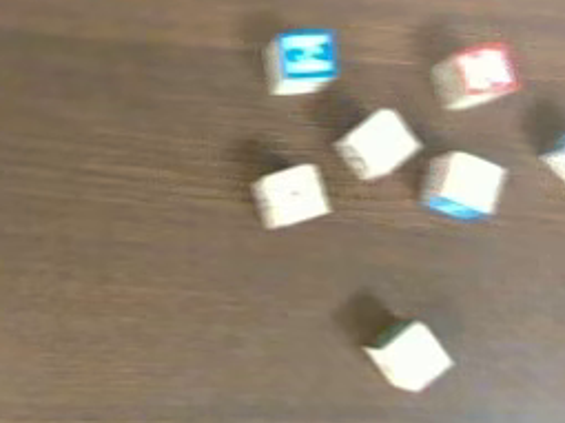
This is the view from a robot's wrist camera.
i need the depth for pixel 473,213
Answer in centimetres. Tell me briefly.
Measured from the camera, pixel 473,213 is 47.5 cm away.
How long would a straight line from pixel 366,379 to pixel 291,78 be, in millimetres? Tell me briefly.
The straight-line distance between pixel 366,379 and pixel 291,78 is 192 mm.
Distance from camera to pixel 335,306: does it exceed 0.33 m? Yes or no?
yes
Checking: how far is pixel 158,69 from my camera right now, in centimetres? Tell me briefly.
In camera coordinates, pixel 158,69 has a depth of 45.2 cm.
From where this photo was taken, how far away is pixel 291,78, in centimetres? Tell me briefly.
From the viewpoint of this photo, pixel 291,78 is 44.2 cm away.
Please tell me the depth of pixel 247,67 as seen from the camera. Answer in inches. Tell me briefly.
The estimated depth of pixel 247,67 from the camera is 18.4 in.
